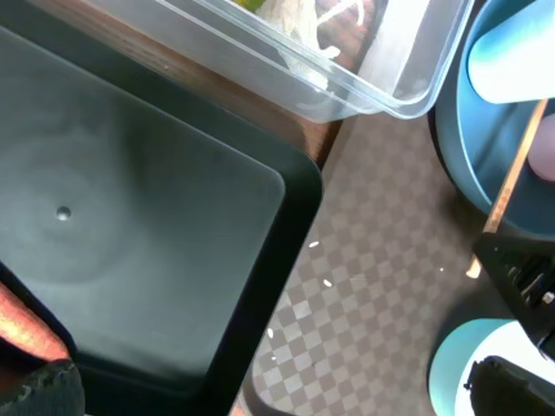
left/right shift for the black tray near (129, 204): left: 0.090 m
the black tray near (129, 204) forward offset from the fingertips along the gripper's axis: 0.172 m
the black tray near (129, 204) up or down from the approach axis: down
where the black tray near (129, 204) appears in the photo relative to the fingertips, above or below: above
